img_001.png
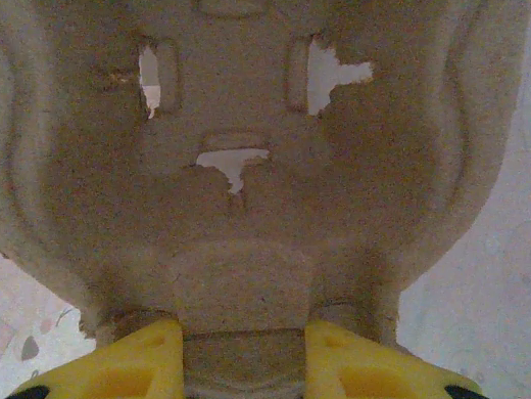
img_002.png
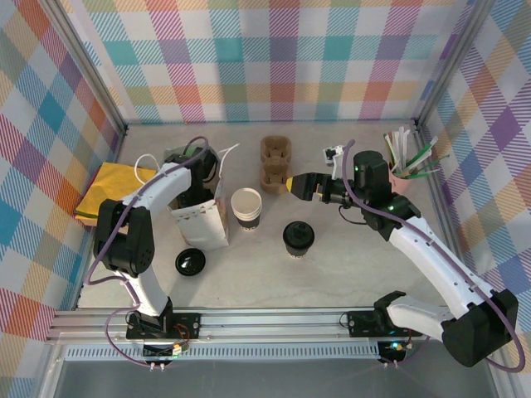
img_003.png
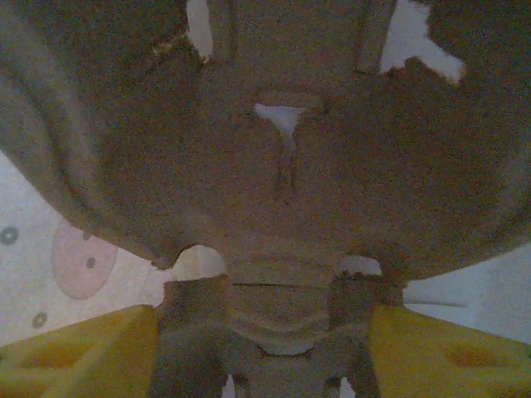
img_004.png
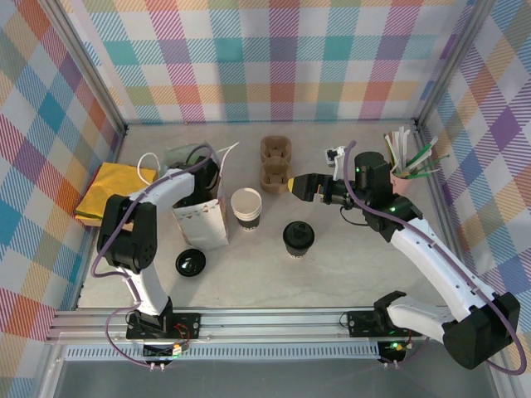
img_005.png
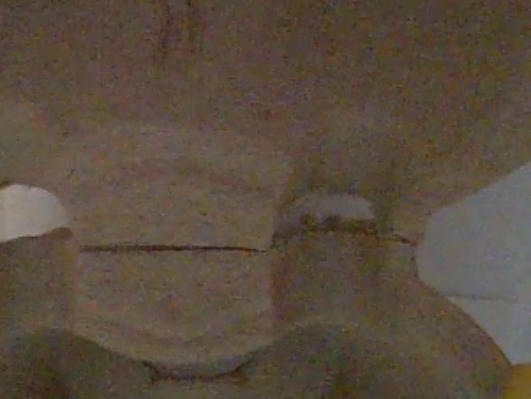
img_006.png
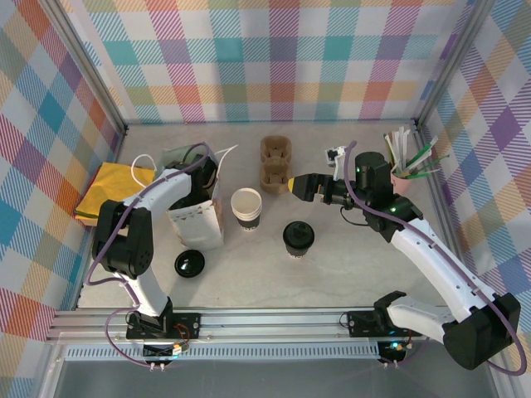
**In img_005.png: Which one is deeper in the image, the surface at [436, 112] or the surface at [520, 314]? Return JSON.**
{"result": "surface at [520, 314]"}

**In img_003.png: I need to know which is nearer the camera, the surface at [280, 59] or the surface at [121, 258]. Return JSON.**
{"result": "surface at [280, 59]"}

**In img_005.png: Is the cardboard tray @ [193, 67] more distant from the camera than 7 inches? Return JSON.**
{"result": false}

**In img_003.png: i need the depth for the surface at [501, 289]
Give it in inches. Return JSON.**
{"result_in": 4.5}

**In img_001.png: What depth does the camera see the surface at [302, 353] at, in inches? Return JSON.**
{"result_in": 3.1}

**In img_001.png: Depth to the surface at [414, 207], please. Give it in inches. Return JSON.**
{"result_in": 3.2}

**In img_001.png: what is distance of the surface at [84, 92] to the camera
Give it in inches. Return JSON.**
{"result_in": 3.0}

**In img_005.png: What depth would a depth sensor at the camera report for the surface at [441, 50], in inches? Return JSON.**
{"result_in": 3.6}

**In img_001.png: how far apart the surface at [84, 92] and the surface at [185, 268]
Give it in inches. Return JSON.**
{"result_in": 1.6}

